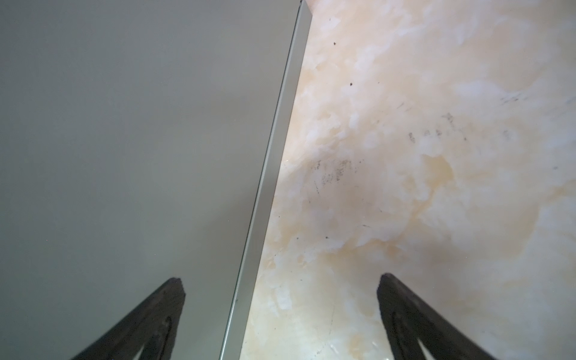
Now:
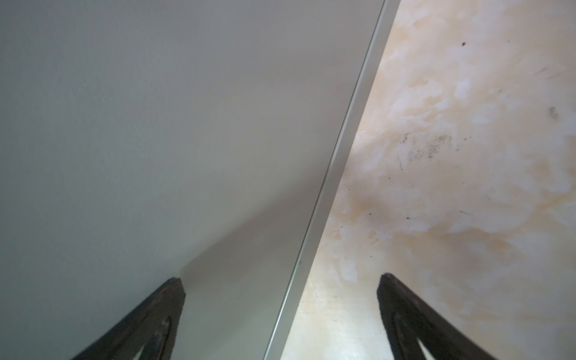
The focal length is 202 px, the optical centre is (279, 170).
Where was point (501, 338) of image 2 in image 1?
hidden
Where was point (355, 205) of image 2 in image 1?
[285, 232]
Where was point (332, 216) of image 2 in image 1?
[267, 245]
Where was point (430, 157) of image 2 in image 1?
[338, 179]
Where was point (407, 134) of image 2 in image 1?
[319, 161]
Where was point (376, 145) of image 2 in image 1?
[297, 173]
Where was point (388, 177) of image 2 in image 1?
[309, 201]
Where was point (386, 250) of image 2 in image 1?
[313, 271]
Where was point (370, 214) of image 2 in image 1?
[297, 238]
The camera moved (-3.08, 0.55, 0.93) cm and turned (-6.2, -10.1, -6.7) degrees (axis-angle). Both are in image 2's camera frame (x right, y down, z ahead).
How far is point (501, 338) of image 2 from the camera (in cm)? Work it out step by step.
In image 1: hidden, so can't triangulate
Estimated depth: about 9.9 cm
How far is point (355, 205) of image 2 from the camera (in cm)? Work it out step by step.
In image 1: (285, 232)
Lens distortion: small
Without the rotation = (285, 232) rotated by (6.2, 10.1, 6.7) degrees = (314, 212)
Disparity in x = 314 - 355 = -41 px
Pixels from centre = 314 - 279 = 35 px
Depth = (focal length * move right - pixels from centre * move ahead) / disparity = (202 * (-3.08) - 35 * 0.93) / (-41) = (-622.16 - 32.55) / (-41) = -654.71 / (-41) = 16.0 cm
